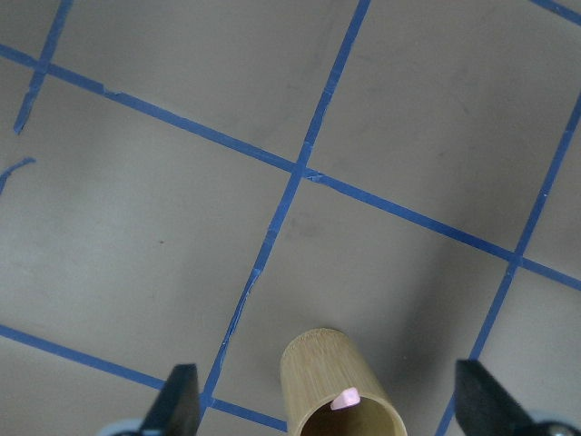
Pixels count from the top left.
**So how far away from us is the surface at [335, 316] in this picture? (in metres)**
Roughly 0.411 m from the viewpoint.

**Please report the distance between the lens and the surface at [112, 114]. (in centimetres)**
Its depth is about 37.8 cm.

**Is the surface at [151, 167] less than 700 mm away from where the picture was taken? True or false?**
True.

